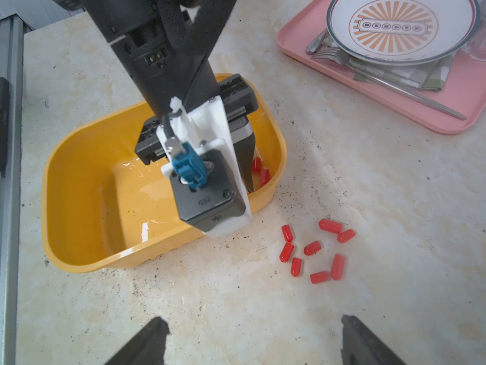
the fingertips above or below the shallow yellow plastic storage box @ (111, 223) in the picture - below
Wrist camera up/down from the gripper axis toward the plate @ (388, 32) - up
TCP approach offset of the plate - 32.2 cm
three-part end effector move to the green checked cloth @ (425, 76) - right 22.5 cm, up 9.8 cm, forward 25.9 cm
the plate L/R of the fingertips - right
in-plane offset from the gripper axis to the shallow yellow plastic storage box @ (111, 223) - left 18.2 cm, down 5.6 cm
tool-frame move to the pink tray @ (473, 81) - right 29.6 cm, up 9.2 cm, forward 26.5 cm
